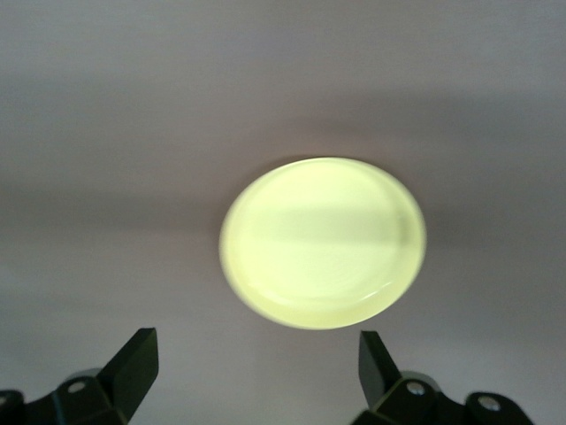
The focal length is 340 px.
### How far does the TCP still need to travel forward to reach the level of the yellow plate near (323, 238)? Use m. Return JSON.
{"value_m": 0.161}

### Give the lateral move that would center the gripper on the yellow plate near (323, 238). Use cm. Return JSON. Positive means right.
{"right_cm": 4.8}

